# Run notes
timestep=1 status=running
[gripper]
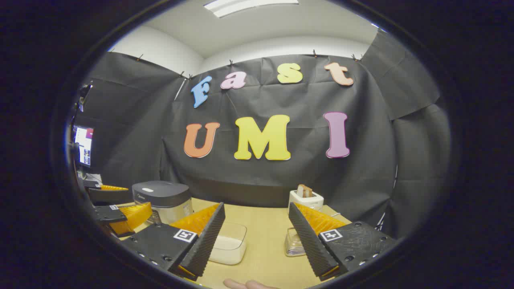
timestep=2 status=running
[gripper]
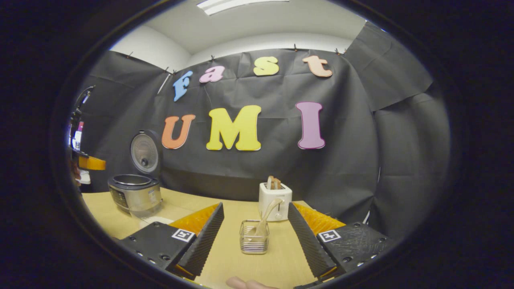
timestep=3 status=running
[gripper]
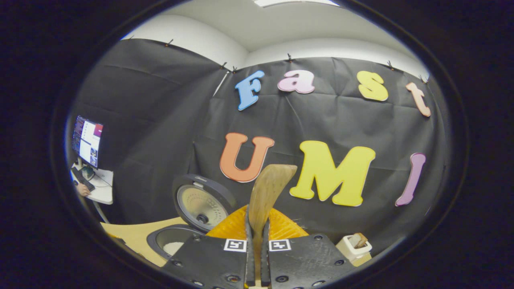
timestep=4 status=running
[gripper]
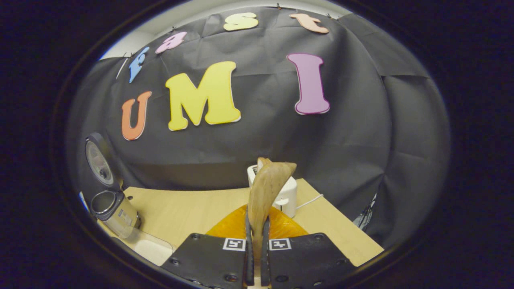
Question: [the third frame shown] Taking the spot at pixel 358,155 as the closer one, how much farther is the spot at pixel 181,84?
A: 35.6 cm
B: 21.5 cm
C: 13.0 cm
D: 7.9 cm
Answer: A: 35.6 cm

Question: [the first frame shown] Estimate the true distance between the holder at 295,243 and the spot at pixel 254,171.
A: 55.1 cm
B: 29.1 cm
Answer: A: 55.1 cm

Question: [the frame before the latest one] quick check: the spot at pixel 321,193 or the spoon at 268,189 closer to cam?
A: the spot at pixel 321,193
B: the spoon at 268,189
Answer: B: the spoon at 268,189

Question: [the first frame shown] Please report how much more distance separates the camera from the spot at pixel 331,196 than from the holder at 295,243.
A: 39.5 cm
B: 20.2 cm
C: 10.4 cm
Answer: A: 39.5 cm

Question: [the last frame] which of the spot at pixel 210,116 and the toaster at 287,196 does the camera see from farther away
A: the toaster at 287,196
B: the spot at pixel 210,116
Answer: B: the spot at pixel 210,116

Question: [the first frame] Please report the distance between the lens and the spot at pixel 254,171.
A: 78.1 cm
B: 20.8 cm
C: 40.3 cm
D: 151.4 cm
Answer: A: 78.1 cm

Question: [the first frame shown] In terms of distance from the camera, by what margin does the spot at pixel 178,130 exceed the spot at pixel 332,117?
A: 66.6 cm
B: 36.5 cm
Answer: B: 36.5 cm

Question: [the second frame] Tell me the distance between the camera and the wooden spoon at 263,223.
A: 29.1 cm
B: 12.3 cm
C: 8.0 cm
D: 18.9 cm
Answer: A: 29.1 cm

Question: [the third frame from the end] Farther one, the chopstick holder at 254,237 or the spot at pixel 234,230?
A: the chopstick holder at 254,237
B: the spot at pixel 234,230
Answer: B: the spot at pixel 234,230

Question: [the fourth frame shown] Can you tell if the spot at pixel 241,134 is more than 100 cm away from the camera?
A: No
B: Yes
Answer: A: No

